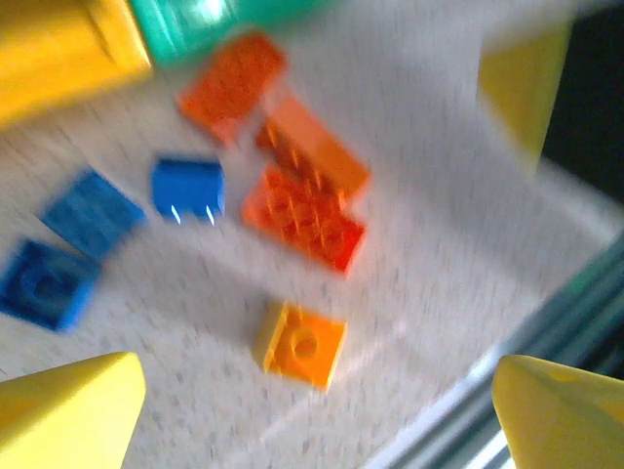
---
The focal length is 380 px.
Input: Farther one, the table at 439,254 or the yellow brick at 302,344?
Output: Looking at the table at 439,254 and the yellow brick at 302,344, the one further back is the table.
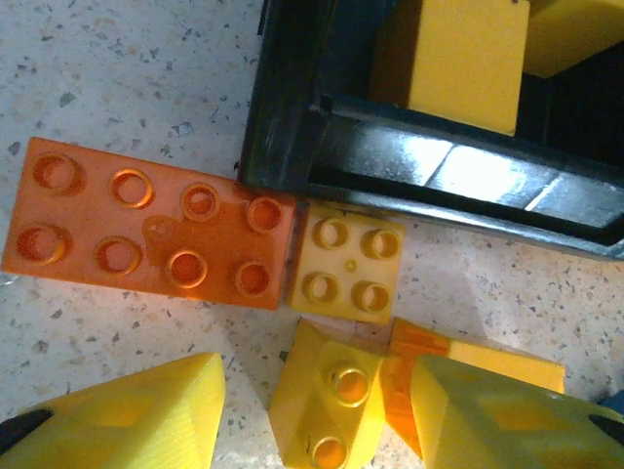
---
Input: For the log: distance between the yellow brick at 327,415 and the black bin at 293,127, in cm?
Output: The actual distance between the yellow brick at 327,415 and the black bin at 293,127 is close to 6.7 cm.
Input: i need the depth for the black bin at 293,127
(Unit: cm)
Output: Relative to the camera, the black bin at 293,127 sits at a depth of 7.5 cm.
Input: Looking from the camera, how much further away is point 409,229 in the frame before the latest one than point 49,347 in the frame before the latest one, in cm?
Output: The camera's distance to point 409,229 in the frame before the latest one is greater than its distance to point 49,347 in the frame before the latest one by 6.6 cm.
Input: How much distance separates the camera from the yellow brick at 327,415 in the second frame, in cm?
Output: Measured from the camera, the yellow brick at 327,415 in the second frame is 9.1 cm away.
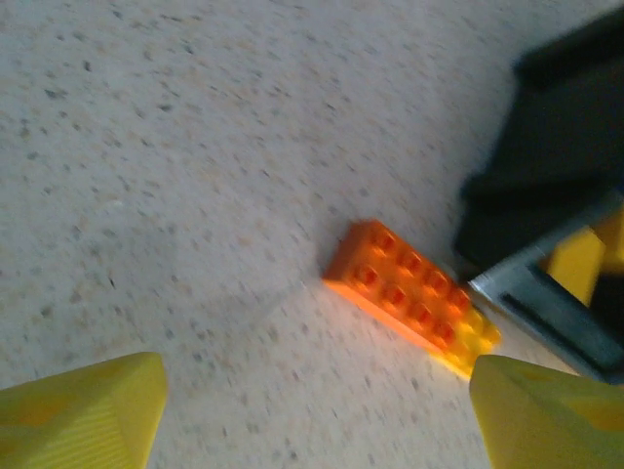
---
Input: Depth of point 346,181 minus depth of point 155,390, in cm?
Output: The camera's distance to point 346,181 is greater than its distance to point 155,390 by 8.7 cm.
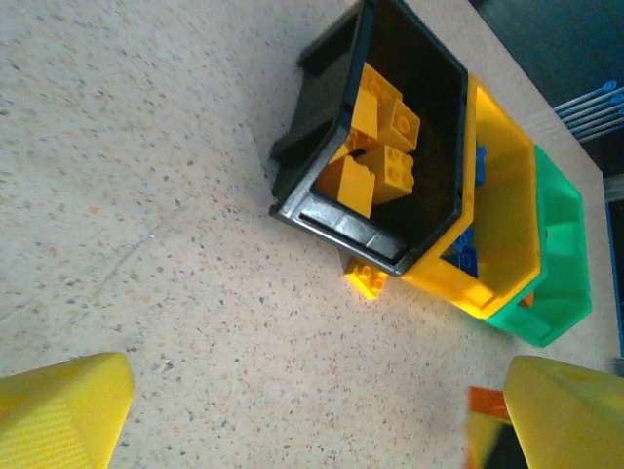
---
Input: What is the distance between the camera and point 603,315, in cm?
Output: Along the camera's viewing axis, point 603,315 is 64.7 cm out.
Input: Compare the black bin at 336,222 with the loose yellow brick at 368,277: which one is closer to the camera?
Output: Comparing how far the black bin at 336,222 and the loose yellow brick at 368,277 are from the camera, the nearer is the black bin.
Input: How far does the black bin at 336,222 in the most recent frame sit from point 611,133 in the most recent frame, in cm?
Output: The Euclidean distance from point 611,133 in the most recent frame to the black bin at 336,222 in the most recent frame measures 74.3 cm.
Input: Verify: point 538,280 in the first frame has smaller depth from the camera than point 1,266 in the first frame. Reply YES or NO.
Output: NO
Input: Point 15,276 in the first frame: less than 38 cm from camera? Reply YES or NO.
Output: YES
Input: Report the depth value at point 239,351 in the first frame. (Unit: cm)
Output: The camera depth at point 239,351 in the first frame is 20.3 cm.
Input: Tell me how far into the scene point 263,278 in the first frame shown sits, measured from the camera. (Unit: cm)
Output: Along the camera's viewing axis, point 263,278 in the first frame shown is 21.1 cm out.
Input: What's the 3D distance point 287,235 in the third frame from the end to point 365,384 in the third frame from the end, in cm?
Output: The estimated distance from point 365,384 in the third frame from the end to point 287,235 in the third frame from the end is 4.1 cm.
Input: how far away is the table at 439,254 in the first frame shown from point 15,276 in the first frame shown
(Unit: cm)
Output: The straight-line distance between point 15,276 in the first frame shown and the table at 439,254 in the first frame shown is 22.6 cm.
